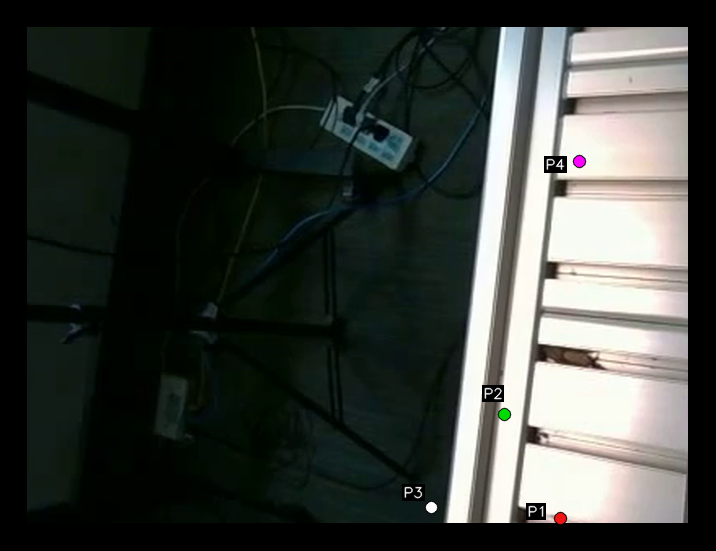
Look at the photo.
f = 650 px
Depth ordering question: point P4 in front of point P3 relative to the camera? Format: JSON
{"result": true}
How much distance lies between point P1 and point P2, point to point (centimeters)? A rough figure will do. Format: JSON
{"result_cm": 5}
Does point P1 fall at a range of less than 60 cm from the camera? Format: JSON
{"result": true}
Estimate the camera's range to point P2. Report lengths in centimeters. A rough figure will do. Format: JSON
{"result_cm": 27}
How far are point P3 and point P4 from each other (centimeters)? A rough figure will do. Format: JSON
{"result_cm": 85}
